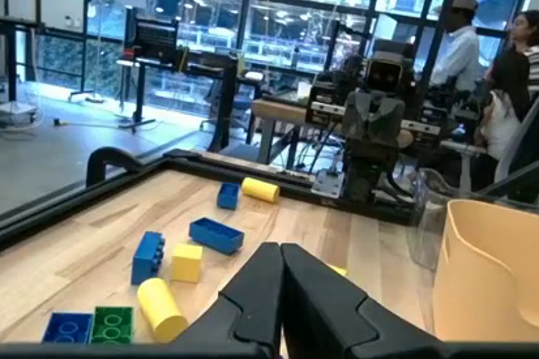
Question: State the gripper-frame displacement from the fingertips to the green brick near 112,317. (in inches) Number only. Use signs: + is right and up and forward.
Answer: -4.1, -5.3, 6.2

Question: How deep is the small blue block near 217,235 relative to the fingertips, in the gripper's pointing direction (inches)? Number only.
Answer: 12.3

Question: lateral delta fingertips to the small blue block near 217,235
(in inches) Number only. Positive means right.
Answer: -1.5

